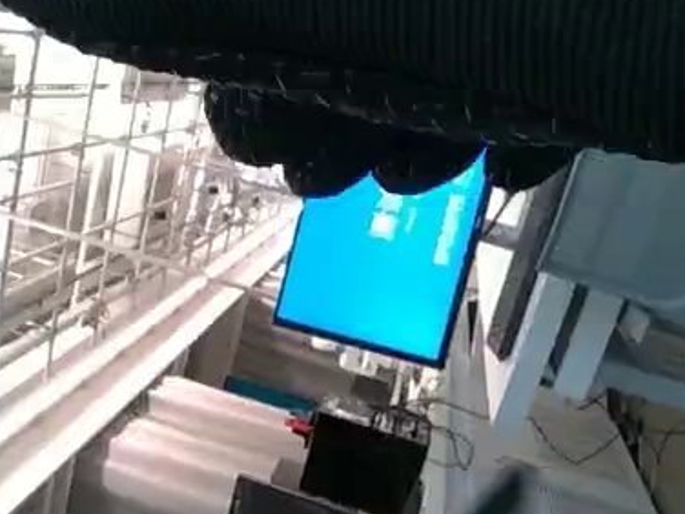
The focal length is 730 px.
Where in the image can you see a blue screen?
(385, 267)

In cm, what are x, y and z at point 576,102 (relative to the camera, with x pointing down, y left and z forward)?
(-1.3, -1.9, 6.1)

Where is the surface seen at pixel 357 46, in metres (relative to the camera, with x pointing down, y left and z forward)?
(-0.019, -0.001, 0.066)

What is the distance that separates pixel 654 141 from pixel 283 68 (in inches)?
1.35

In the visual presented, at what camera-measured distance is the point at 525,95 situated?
0.063m

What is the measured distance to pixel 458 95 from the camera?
66 millimetres

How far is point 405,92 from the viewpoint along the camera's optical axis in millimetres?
68

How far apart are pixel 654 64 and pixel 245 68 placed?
0.038 m

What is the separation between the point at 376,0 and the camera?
0.064m

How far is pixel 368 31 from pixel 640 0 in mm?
22

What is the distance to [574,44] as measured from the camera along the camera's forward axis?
0.194ft

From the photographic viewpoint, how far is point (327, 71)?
69mm

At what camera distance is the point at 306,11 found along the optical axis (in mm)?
66

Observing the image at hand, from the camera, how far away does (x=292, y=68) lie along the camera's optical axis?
0.231 ft
